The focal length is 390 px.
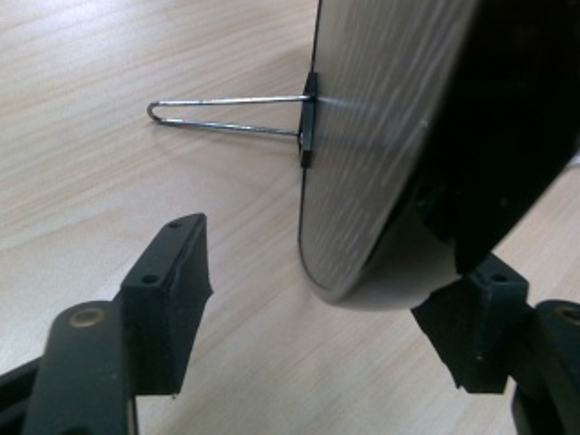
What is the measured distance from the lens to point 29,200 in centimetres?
14.8

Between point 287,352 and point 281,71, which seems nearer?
point 287,352

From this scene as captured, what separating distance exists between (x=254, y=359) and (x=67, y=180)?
4.09 inches

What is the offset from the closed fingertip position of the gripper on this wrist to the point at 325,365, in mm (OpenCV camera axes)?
(10, 49, 39)

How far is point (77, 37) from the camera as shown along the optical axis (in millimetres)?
188

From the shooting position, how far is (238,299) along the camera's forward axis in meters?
0.154

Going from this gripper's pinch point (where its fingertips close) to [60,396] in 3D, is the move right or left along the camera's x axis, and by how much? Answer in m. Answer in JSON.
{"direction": "left", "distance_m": 0.034}

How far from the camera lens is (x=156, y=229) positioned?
15.7 centimetres

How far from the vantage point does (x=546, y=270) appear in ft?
0.666

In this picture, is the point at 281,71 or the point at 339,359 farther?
the point at 281,71

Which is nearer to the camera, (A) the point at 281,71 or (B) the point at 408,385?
(B) the point at 408,385

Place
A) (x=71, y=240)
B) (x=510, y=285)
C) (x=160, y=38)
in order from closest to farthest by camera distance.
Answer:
1. (x=510, y=285)
2. (x=71, y=240)
3. (x=160, y=38)

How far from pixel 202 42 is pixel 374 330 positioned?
0.168m

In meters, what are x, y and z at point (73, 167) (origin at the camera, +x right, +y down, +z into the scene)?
(-0.090, -0.021, 0.159)

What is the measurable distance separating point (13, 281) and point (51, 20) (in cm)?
13.3

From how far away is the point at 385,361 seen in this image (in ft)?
0.524

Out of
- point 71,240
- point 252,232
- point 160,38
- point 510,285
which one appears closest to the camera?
point 510,285

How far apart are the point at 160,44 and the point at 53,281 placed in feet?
0.427

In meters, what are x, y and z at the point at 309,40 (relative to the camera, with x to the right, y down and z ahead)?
(0.011, -0.103, 0.230)

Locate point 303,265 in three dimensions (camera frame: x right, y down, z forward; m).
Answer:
(0.006, 0.020, 0.168)

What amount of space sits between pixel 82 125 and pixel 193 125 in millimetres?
48

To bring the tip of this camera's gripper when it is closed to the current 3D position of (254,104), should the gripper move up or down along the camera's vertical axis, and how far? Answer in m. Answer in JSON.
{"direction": "up", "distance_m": 0.065}

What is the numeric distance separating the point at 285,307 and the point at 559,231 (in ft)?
0.524

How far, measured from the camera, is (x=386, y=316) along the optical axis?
0.169m

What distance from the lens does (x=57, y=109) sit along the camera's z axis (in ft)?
0.551

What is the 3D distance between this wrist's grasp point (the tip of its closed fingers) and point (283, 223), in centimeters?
6.1

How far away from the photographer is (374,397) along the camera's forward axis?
5.99 inches
